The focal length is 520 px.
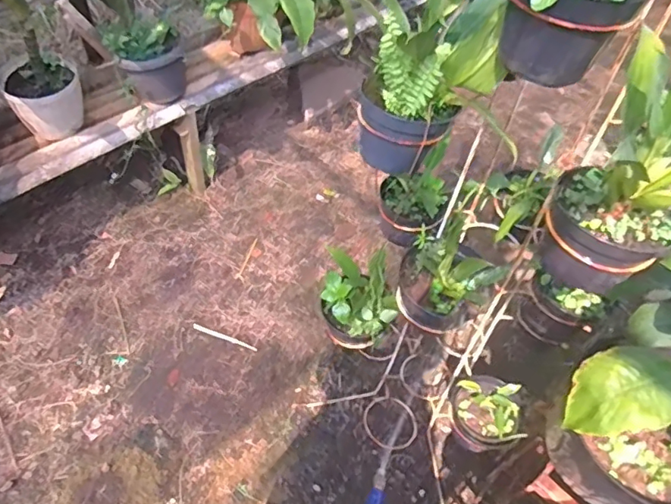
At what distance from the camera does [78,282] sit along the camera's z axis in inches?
69.24

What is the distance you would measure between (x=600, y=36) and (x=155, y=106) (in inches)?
56.86

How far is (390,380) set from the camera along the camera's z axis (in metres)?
1.551

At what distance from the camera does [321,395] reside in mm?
1586

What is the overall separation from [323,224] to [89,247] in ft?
2.859

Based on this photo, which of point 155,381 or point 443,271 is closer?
point 443,271

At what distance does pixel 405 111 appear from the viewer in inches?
29.34

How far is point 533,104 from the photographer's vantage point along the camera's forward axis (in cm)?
265.4

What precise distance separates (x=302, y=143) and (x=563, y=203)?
173.3cm

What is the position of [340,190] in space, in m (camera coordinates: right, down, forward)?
(0.017, -0.259, 2.198)

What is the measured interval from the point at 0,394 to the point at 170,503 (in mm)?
640

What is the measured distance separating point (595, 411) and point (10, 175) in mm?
1582

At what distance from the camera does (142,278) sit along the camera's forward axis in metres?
1.803

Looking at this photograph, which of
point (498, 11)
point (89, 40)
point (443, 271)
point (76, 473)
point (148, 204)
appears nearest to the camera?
point (498, 11)

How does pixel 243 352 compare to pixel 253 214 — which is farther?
pixel 253 214

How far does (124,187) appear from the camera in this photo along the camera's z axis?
6.658 ft

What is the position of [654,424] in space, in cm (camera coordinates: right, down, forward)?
(35.4, 19.2, 60.5)

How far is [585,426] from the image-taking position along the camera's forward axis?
642mm

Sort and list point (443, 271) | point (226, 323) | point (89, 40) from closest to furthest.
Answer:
point (443, 271) → point (226, 323) → point (89, 40)

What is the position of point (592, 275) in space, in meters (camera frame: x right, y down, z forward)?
(0.334, 0.030, 0.706)

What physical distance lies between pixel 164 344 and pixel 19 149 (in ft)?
2.451

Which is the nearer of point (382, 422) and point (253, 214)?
point (382, 422)

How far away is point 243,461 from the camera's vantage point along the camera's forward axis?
1.432 metres
